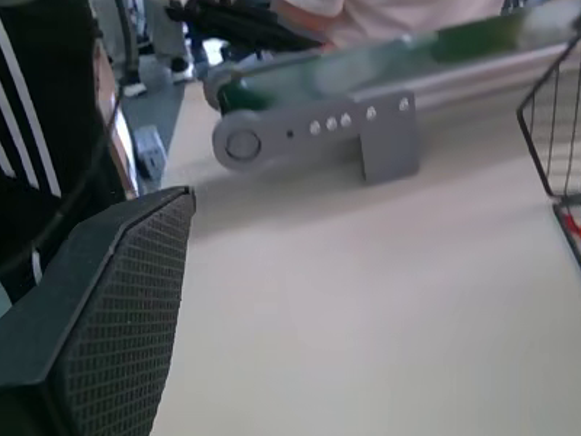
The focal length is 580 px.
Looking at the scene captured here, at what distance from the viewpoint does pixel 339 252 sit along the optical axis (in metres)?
0.366

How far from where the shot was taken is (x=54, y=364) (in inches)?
2.36

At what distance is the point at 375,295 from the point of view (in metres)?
0.326

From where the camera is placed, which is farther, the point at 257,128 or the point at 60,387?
the point at 257,128

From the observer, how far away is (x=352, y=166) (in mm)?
445

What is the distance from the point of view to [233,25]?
359 mm

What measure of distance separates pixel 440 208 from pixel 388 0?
21.22 inches

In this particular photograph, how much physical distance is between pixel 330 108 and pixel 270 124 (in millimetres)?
41

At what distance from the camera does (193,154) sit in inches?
20.39

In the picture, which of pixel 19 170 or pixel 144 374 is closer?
pixel 144 374

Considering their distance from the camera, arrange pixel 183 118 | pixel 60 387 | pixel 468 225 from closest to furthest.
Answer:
pixel 60 387, pixel 468 225, pixel 183 118

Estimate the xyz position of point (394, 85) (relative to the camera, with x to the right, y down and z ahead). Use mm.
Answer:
(72, -92, 386)

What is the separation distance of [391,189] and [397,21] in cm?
50.9

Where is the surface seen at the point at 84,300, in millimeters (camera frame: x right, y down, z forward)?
(-23, 9, 66)

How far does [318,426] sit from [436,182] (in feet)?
0.678

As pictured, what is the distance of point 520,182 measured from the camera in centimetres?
38.7

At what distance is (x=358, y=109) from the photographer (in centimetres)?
38.2

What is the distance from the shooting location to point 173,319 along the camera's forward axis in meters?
0.090

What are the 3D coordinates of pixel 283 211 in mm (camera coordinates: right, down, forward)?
(-4, -5, 414)

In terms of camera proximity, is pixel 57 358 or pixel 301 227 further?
pixel 301 227

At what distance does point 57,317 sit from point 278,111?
31.9 cm

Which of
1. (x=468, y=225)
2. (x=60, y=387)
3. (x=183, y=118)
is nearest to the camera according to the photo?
(x=60, y=387)

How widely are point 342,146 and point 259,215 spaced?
10.6 centimetres
